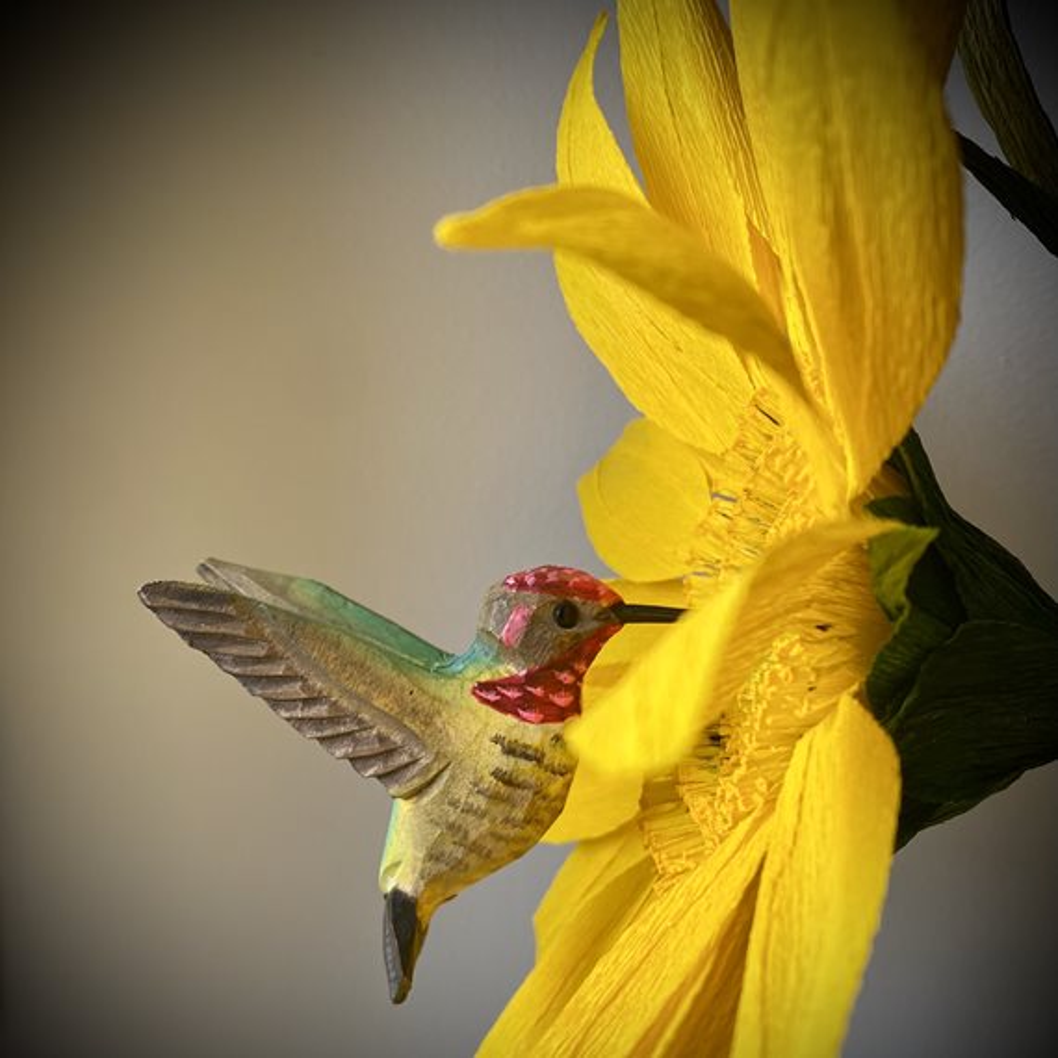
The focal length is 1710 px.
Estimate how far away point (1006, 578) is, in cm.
28.8
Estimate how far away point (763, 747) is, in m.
0.292
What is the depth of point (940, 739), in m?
0.280
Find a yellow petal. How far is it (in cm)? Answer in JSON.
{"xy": [626, 307], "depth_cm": 33.2}
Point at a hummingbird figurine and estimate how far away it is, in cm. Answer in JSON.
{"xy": [418, 711], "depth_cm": 29.7}
